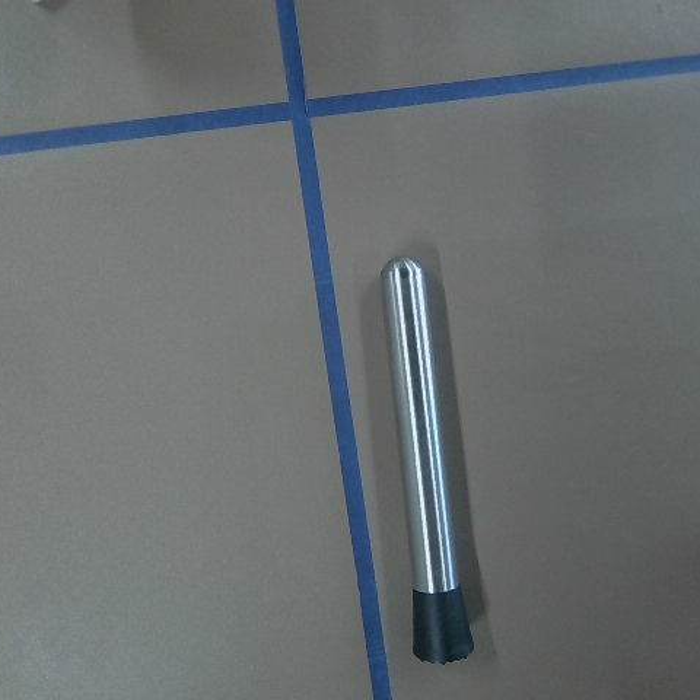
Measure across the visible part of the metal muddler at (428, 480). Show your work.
Actual span: about 21.0 cm
Endpoints: (410, 259), (444, 663)
Span in pixels = sqrt((444 - 410)^2 + (663 - 259)^2) = 405 px
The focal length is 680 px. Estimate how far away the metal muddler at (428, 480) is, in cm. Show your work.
Depth = focal length * actual span / span in pixels = 680 * 21.0 / 405 = 35.3 cm
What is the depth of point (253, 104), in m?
0.36
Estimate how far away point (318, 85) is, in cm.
36.4
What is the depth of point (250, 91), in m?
0.36
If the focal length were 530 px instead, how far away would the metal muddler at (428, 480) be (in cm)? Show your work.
Depth = focal length * actual span / span in pixels = 530 * 21.0 / 405 = 27.5 cm
